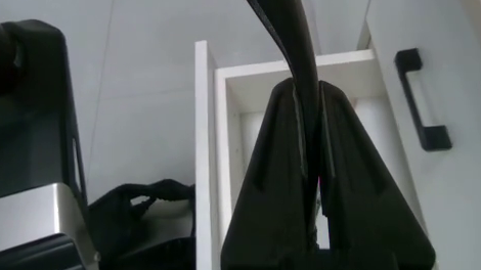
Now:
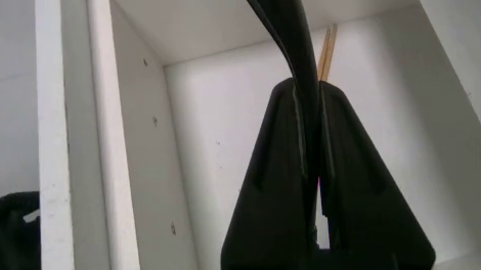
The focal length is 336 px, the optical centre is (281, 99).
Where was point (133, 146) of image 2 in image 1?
[231, 164]
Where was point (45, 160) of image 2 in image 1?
[199, 166]
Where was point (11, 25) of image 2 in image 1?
[118, 57]
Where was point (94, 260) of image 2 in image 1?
[214, 217]
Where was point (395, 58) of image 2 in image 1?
[392, 127]
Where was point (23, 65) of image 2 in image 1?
[123, 89]
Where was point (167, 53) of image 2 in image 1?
[245, 107]
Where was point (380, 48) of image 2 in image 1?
[383, 119]
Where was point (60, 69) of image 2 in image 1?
[206, 122]
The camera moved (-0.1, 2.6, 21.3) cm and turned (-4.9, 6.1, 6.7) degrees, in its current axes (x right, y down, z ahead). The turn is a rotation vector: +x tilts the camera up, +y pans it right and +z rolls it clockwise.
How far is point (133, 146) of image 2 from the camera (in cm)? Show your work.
In image 1: (231, 164)
Lens distortion: small
Corrected for the turn = (231, 164) rotated by (4.9, -6.1, -6.7) degrees = (201, 143)
Parallax in x = 201 - 133 = 68 px
Pixels from centre = 201 - 281 = -80 px
Depth = (focal length * move right - pixels from centre * move ahead) / parallax = (336 * (-0.1) - (-80) * 21.3) / 68 = (-33.6 - (-1704)) / 68 = 1670.4 / 68 = 24.6 cm
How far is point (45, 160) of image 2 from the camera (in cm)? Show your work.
In image 1: (199, 166)
Lens distortion: small
Corrected for the turn = (199, 166) rotated by (4.9, -6.1, -6.7) degrees = (168, 150)
Parallax in x = 168 - 45 = 123 px
Pixels from centre = 168 - 281 = -113 px
Depth = (focal length * move right - pixels from centre * move ahead) / parallax = (336 * (-0.1) - (-113) * 21.3) / 123 = (-33.6 - (-2406.9)) / 123 = 2373.3 / 123 = 19.3 cm
